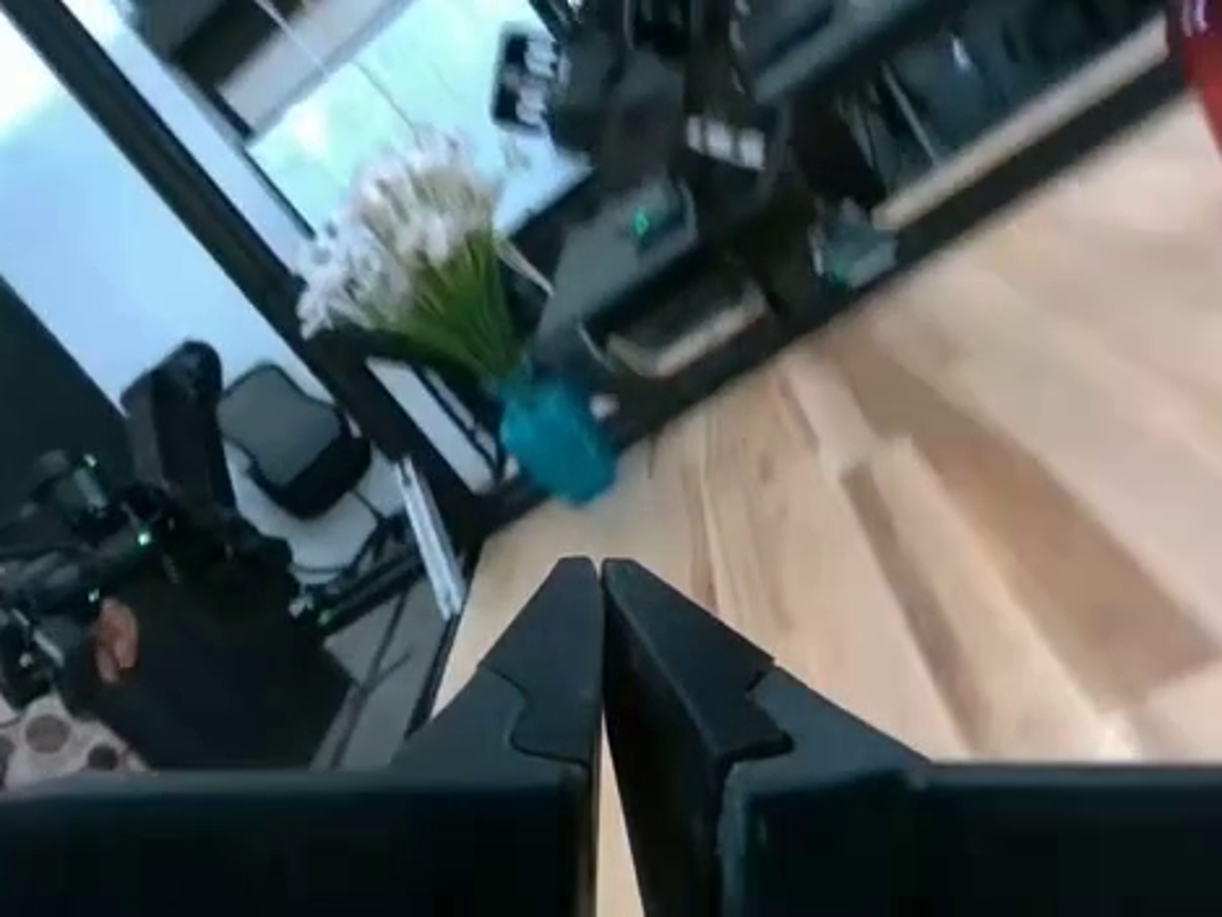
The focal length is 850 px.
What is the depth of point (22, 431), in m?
2.321
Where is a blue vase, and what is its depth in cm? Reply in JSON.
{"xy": [553, 436], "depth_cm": 69.1}
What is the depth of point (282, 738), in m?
2.543
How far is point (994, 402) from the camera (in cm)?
45.7
